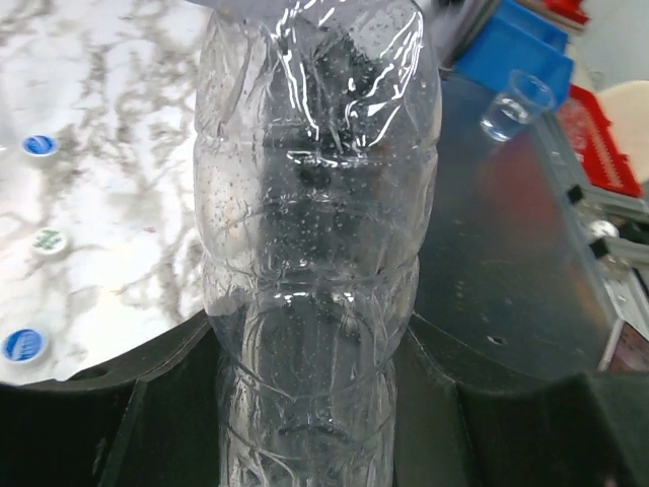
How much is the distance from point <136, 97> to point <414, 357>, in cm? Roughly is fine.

50 cm.

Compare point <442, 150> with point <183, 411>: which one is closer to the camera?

Point <183, 411>.

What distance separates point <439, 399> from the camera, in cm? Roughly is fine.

7 cm.

